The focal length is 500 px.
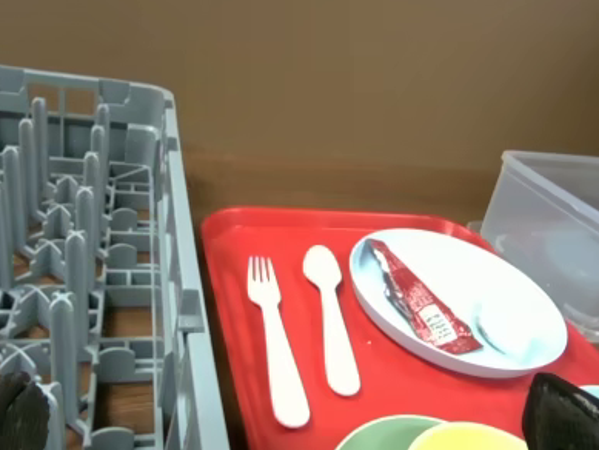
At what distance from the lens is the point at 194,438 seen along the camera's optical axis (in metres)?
0.178

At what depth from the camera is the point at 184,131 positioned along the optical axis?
23.81 inches

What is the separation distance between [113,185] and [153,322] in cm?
18.8

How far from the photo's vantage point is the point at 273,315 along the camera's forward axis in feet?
1.207

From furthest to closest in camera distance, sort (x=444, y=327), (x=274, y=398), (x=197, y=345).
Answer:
(x=444, y=327)
(x=274, y=398)
(x=197, y=345)

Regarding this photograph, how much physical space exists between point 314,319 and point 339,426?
0.308 feet

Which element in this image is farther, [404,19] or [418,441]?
[404,19]

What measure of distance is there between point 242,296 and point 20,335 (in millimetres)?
154

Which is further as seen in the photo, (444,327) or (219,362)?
(444,327)

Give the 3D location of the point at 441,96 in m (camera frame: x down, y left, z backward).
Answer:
(-0.176, -0.194, -0.689)

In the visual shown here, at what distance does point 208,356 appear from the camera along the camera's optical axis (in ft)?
0.642

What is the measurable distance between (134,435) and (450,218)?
1.511 feet

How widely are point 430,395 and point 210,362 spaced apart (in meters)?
0.202

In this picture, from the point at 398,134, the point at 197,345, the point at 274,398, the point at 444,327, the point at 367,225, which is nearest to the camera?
the point at 197,345

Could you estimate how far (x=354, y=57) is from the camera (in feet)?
2.036

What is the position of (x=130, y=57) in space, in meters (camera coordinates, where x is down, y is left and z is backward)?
(-0.184, 0.187, -0.542)

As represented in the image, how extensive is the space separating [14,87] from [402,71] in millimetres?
450

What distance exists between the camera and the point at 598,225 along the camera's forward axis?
1.378ft

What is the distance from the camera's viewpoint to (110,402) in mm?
279

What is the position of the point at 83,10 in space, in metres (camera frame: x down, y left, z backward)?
(-0.221, 0.222, -0.504)

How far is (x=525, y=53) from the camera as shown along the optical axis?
2.266 ft

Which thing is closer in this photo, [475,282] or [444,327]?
[444,327]

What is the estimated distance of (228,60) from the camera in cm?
57.6
